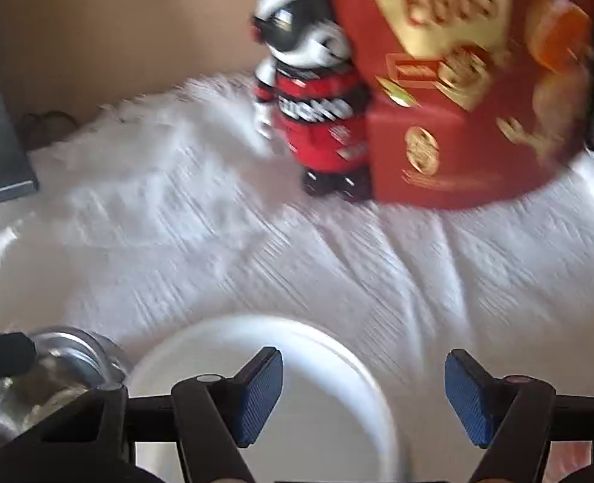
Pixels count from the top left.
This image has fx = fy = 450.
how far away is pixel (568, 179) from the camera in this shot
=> 17 inches.
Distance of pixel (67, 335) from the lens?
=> 13 inches.
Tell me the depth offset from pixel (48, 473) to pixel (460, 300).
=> 12 inches.
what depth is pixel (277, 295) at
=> 16 inches.
